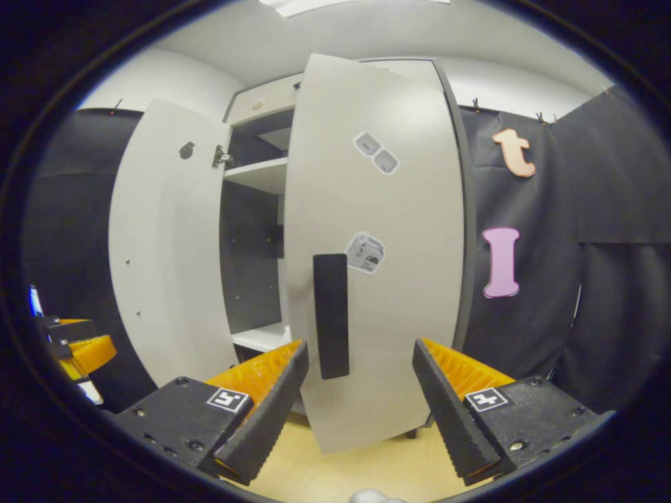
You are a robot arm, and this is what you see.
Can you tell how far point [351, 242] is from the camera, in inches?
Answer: Looks like 10.6 inches.
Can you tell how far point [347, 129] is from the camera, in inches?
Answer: Looks like 10.4 inches.
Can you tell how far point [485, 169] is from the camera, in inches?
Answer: Looks like 28.0 inches.
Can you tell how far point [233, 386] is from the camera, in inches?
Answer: Looks like 3.3 inches.
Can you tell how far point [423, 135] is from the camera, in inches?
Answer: Looks like 10.8 inches.
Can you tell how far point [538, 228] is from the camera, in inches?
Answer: Looks like 24.3 inches.
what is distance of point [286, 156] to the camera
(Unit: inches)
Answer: About 27.7 inches.
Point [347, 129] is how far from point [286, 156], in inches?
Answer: About 20.2 inches, straight-line.
